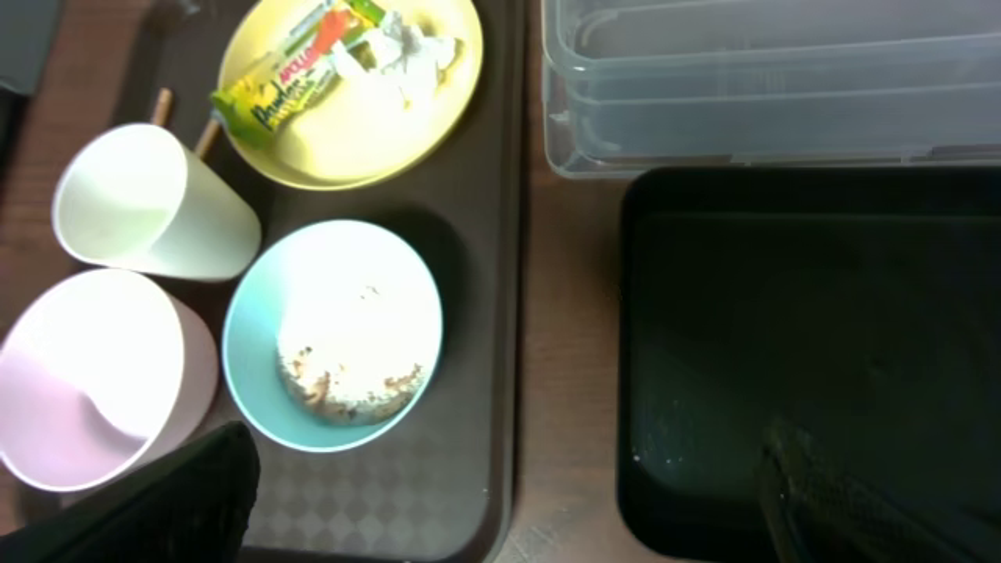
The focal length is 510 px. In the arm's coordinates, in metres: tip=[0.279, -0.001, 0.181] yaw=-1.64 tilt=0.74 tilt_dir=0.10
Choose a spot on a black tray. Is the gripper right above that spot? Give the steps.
Black tray: pixel (810, 276)
Going straight down, the gripper lands at: (550, 445)
Error right in the image ~ 0.144 m
Error up in the image ~ 0.088 m
Image right, in the arm's axes = (cos(yaw), sin(yaw)) = (cos(-1.64), sin(-1.64)) = (-0.069, -0.998)
Image up, in the arm's axes = (-sin(yaw), cos(yaw)) = (0.998, -0.069)
Move = error right * image right + error up * image up = 0.144 * (-0.069, -0.998) + 0.088 * (0.998, -0.069) = (0.078, -0.150) m
Goal = tip + move = (0.279, -0.001) + (0.078, -0.150) = (0.357, -0.151) m
Length of the move = sqrt(0.078**2 + (-0.150)**2) = 0.169 m
Lined up (within 0.02 m)? 0.169 >= 0.02, so no
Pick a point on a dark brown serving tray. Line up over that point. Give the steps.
Dark brown serving tray: pixel (401, 499)
Going straight down, the gripper lands at: (550, 445)
Error right in the image ~ -0.083 m
Error up in the image ~ -0.029 m
Image right, in the arm's axes = (cos(yaw), sin(yaw)) = (cos(-1.64), sin(-1.64)) = (-0.069, -0.998)
Image up, in the arm's axes = (-sin(yaw), cos(yaw)) = (0.998, -0.069)
Move = error right * image right + error up * image up = -0.083 * (-0.069, -0.998) + (-0.029) * (0.998, -0.069) = (-0.023, 0.085) m
Goal = tip + move = (0.279, -0.001) + (-0.023, 0.085) = (0.256, 0.084) m
Length of the move = sqrt((-0.023)**2 + 0.085**2) = 0.088 m
Lined up before moving (within 0.02 m)? 0.088 >= 0.02, so no
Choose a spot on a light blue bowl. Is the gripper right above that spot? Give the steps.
Light blue bowl: pixel (338, 255)
Going straight down, the gripper lands at: (550, 445)
Error right in the image ~ -0.121 m
Error up in the image ~ 0.107 m
Image right, in the arm's axes = (cos(yaw), sin(yaw)) = (cos(-1.64), sin(-1.64)) = (-0.069, -0.998)
Image up, in the arm's axes = (-sin(yaw), cos(yaw)) = (0.998, -0.069)
Move = error right * image right + error up * image up = -0.121 * (-0.069, -0.998) + 0.107 * (0.998, -0.069) = (0.115, 0.113) m
Goal = tip + move = (0.279, -0.001) + (0.115, 0.113) = (0.394, 0.112) m
Length of the move = sqrt(0.115**2 + 0.113**2) = 0.161 m
Lined up (within 0.02 m)? 0.161 >= 0.02, so no
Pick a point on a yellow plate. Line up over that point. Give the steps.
Yellow plate: pixel (355, 139)
Going straight down, the gripper lands at: (550, 445)
Error right in the image ~ -0.123 m
Error up in the image ~ 0.193 m
Image right, in the arm's axes = (cos(yaw), sin(yaw)) = (cos(-1.64), sin(-1.64)) = (-0.069, -0.998)
Image up, in the arm's axes = (-sin(yaw), cos(yaw)) = (0.998, -0.069)
Move = error right * image right + error up * image up = -0.123 * (-0.069, -0.998) + 0.193 * (0.998, -0.069) = (0.201, 0.109) m
Goal = tip + move = (0.279, -0.001) + (0.201, 0.109) = (0.480, 0.108) m
Length of the move = sqrt(0.201**2 + 0.109**2) = 0.229 m
Lined up before moving (within 0.02 m)? 0.229 >= 0.02, so no
